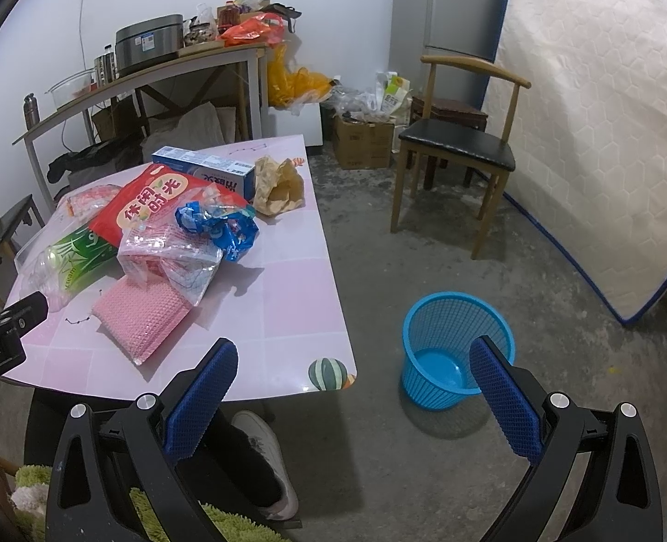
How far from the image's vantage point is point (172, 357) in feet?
0.72

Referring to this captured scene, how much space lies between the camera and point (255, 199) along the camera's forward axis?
36.5 cm

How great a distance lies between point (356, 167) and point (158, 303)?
148.9 centimetres

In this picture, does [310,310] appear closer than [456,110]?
Yes

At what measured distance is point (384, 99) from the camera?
5.426 ft

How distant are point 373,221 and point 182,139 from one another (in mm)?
1064

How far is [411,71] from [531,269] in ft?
4.75

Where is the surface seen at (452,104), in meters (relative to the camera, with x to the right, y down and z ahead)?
(0.619, -0.890, 1.236)

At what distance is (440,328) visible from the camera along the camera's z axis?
0.67 meters

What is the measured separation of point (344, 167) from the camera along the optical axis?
154.3 centimetres

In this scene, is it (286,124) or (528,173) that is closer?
(528,173)

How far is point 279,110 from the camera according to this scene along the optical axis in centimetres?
153.6

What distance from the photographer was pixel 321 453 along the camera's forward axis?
21.92 inches

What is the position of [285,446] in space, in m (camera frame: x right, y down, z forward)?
(-0.118, 0.405, 0.565)

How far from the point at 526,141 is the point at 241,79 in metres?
1.63

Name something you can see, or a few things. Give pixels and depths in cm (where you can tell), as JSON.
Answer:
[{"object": "crumpled brown paper bag", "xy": [278, 186], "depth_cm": 38.0}, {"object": "blue mesh wastebasket", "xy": [458, 352]}, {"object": "white shoe", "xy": [268, 458], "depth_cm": 48.7}]

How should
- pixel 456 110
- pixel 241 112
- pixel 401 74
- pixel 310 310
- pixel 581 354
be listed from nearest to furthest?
pixel 310 310 → pixel 581 354 → pixel 456 110 → pixel 241 112 → pixel 401 74

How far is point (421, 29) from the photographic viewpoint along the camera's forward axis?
3.999ft
